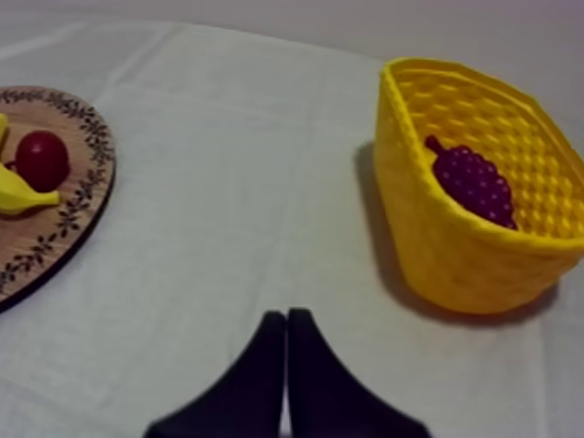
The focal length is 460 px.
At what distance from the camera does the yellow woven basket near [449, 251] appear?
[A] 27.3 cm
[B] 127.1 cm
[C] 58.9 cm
[A] 27.3 cm
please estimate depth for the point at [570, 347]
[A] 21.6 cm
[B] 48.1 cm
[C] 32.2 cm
[C] 32.2 cm
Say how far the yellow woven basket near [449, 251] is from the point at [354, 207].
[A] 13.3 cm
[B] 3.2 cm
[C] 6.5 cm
[A] 13.3 cm
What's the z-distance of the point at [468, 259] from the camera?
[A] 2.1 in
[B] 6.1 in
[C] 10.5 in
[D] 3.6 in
[C] 10.5 in
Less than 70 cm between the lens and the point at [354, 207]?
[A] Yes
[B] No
[A] Yes
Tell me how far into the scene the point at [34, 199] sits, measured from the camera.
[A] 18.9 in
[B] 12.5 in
[B] 12.5 in
